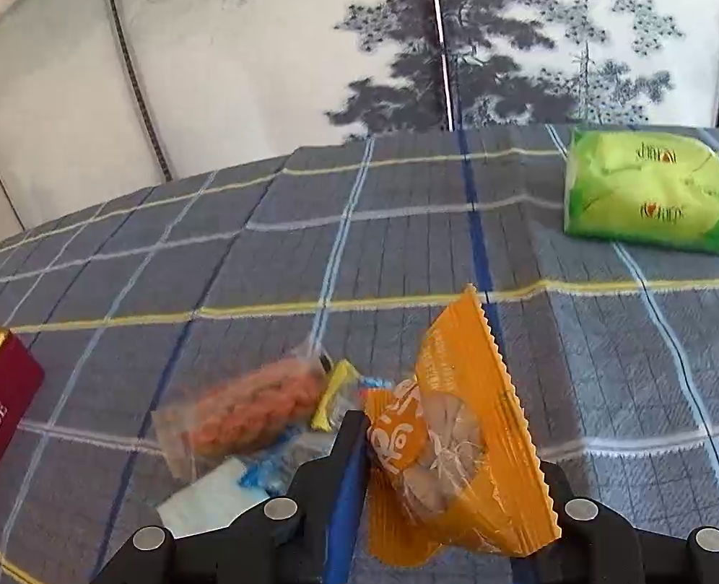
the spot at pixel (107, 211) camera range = 561 millimetres
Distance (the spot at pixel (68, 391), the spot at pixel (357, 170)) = 343 millimetres
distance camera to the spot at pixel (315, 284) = 314 millimetres
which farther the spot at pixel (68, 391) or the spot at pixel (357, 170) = The spot at pixel (357, 170)
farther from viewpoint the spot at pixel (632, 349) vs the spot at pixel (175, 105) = The spot at pixel (175, 105)
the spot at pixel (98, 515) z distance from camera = 200 millimetres
